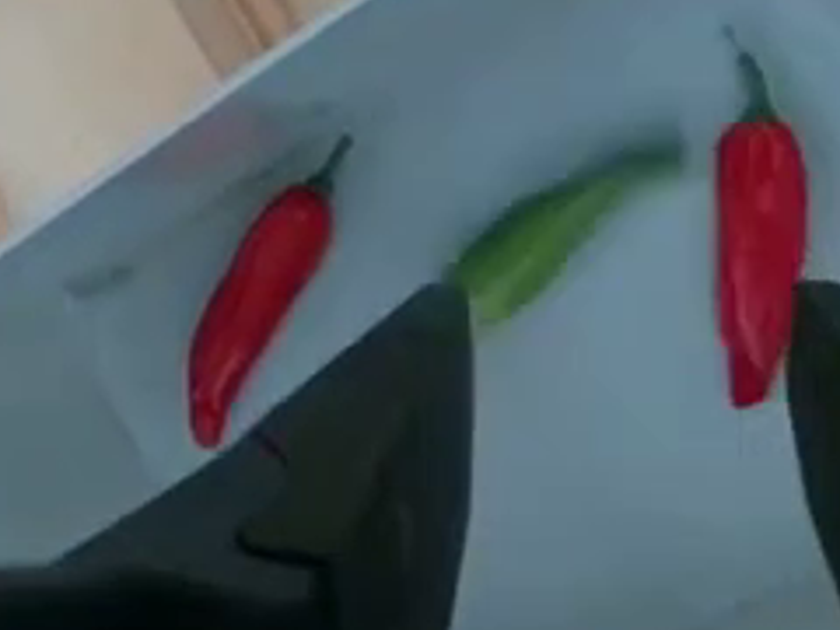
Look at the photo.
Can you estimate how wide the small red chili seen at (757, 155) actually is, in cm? 1.5 cm
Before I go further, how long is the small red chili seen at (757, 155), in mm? 61 mm
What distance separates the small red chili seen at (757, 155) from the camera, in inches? 8.0 in
